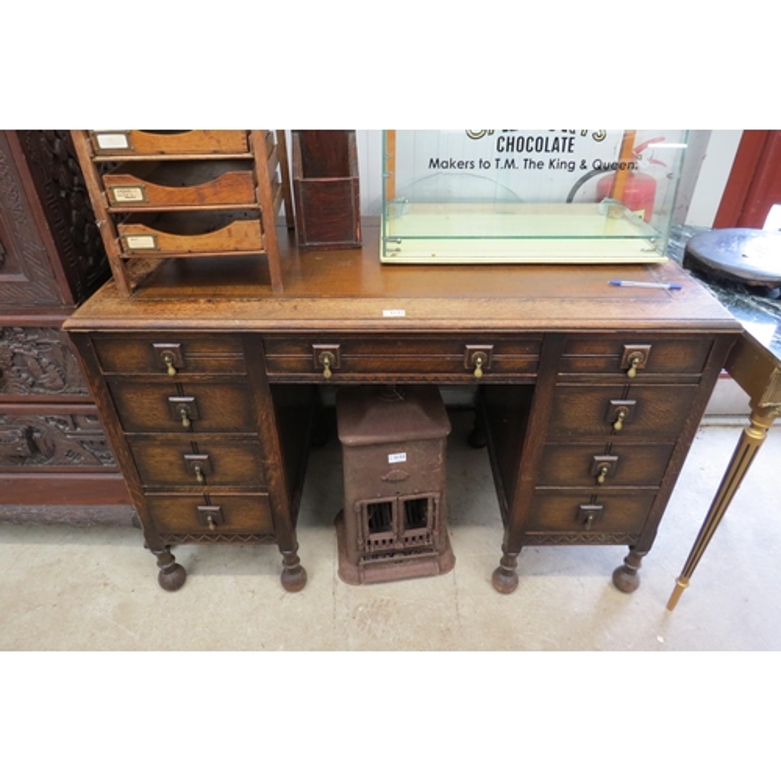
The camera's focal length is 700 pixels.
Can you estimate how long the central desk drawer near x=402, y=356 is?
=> 0.51 metres
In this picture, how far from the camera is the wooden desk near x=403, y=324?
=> 1.29 metres
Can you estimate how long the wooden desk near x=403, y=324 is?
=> 1.22 metres
